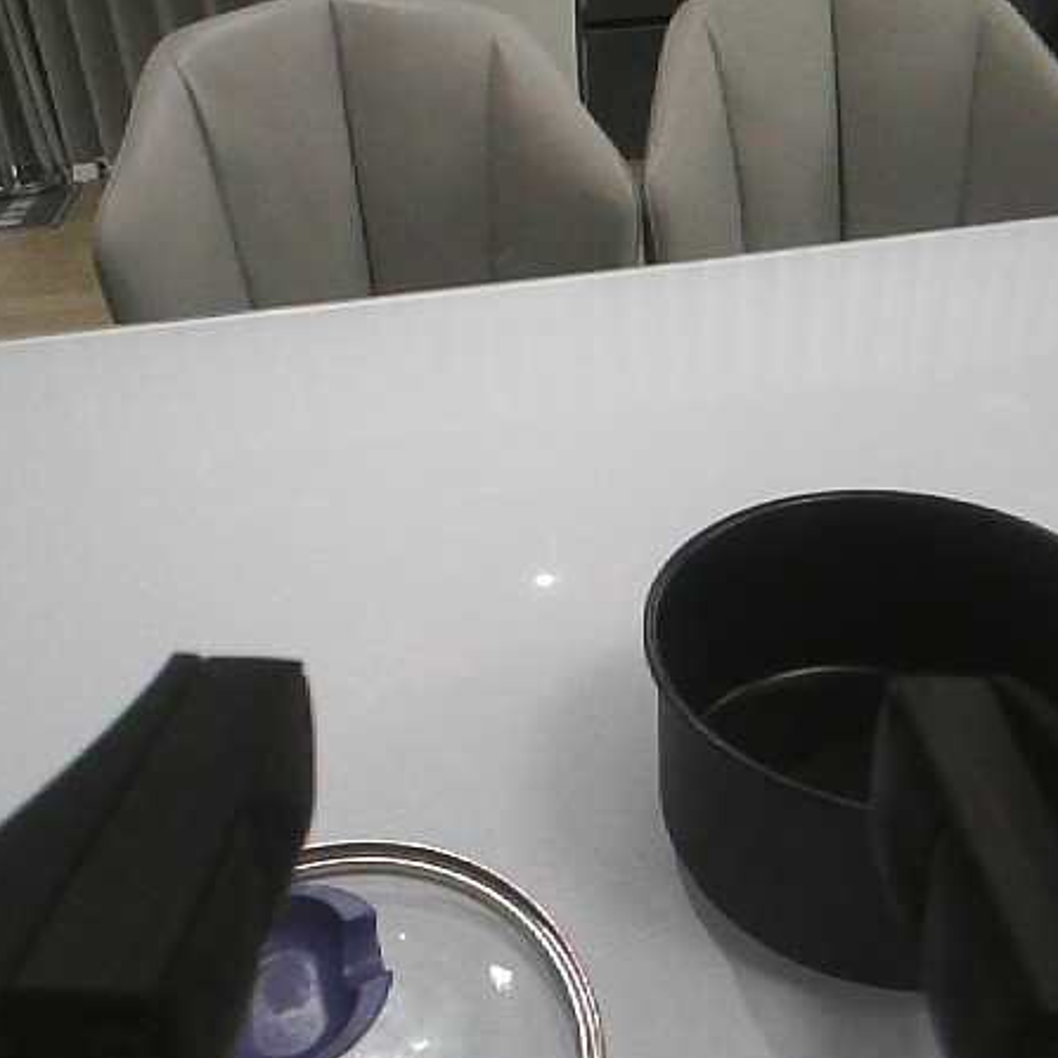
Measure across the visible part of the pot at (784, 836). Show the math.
Actual size ~ 17.7 cm
Edges: (686, 874), (1047, 532)
Size in the image = sqrt((1047 - 686)**2 + (874 - 532)**2) = 497 px
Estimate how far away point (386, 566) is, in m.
0.581
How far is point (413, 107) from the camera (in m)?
1.110
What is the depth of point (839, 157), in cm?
122.8
